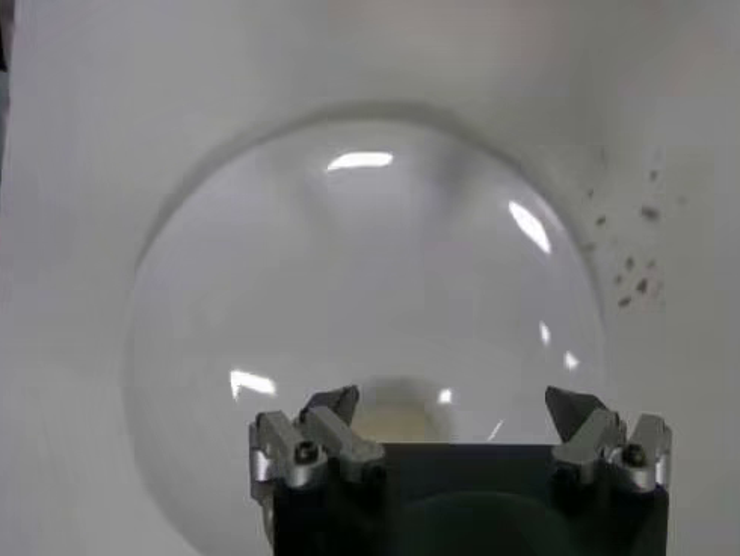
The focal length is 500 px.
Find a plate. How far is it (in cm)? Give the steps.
Position in the image: (243, 272)
Edge pixels: (129, 400), (565, 229)
Size in pixels = √((565 - 129)² + (400 - 229)²) = 468 px
Real size ≈ 30.4 cm
Distance from the camera = focal length · real size / size in pixels = 500 · 30.4 / 468 = 32.5 cm
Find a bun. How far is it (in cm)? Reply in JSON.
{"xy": [394, 411], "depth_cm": 34.8}
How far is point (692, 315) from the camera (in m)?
0.386
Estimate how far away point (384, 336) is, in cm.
34.8
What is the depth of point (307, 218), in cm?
33.3
